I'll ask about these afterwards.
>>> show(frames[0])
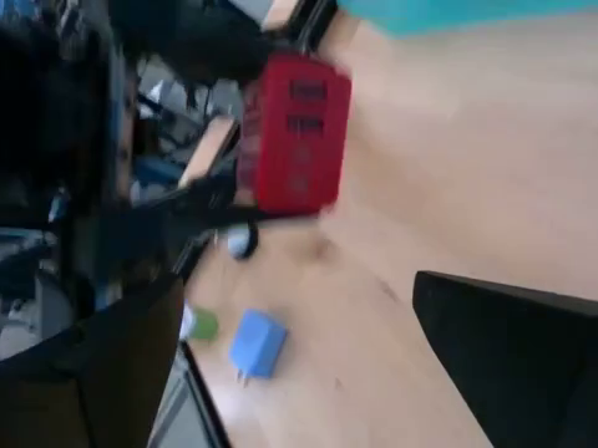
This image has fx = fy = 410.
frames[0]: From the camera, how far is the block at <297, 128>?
about 12.7cm
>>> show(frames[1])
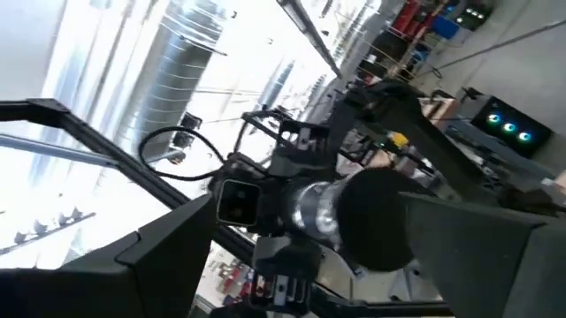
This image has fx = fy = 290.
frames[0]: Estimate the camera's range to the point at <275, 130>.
about 12.6cm
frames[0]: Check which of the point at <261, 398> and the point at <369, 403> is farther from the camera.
the point at <261, 398>
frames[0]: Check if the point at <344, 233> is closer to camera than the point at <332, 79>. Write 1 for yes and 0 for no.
0
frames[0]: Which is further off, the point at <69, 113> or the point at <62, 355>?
the point at <69, 113>
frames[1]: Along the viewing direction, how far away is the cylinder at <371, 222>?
about 12.6cm
